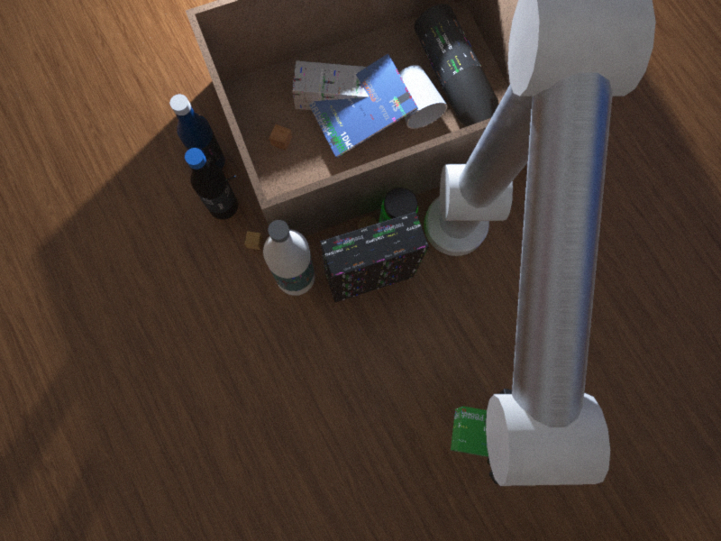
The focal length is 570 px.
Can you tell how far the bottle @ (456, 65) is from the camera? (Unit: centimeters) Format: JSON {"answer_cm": 115.1}
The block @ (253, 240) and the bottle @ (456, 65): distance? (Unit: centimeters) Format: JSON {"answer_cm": 53.6}
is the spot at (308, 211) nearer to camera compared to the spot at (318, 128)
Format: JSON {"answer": true}
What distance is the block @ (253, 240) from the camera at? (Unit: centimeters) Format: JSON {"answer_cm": 111.6}
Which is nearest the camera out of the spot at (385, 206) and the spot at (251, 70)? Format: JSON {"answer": "spot at (385, 206)"}
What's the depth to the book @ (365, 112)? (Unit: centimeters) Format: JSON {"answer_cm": 114.2}
